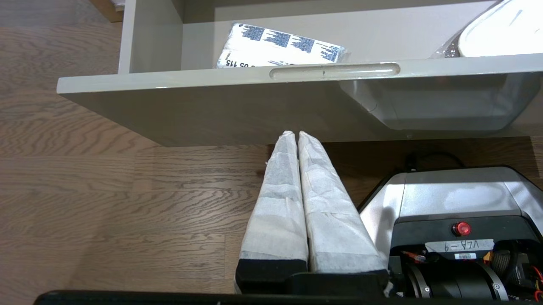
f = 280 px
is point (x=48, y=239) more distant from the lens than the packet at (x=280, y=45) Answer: Yes
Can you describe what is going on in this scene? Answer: A gripper with two pale, wrapped fingers points toward an open, light-coloured drawer above a brown wooden floor. Inside the drawer are a white packet with dark blue printing and a white item in clear wrapping. Part of a silver and black machine with exposed wiring is visible at the lower right.
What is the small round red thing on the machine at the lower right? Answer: It looks like a red push button mounted on the robot's dark body.
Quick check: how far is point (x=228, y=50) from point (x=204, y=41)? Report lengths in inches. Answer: 3.4 inches
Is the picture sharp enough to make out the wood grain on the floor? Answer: Yes, the image is fairly clear and the grain of the floorboards can be seen.
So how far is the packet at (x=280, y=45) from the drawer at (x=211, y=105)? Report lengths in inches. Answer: 8.7 inches
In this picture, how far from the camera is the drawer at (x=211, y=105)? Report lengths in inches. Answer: 12.5 inches
